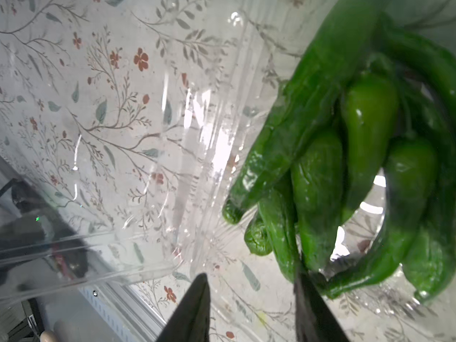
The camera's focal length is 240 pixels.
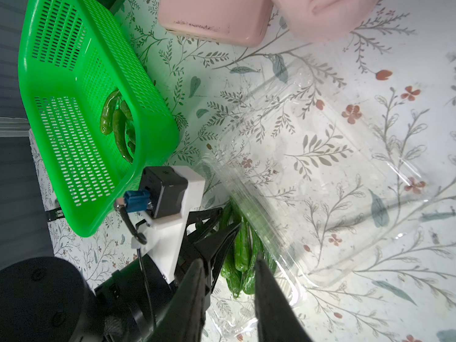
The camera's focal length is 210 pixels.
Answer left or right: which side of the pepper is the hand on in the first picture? left
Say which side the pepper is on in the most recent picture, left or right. left
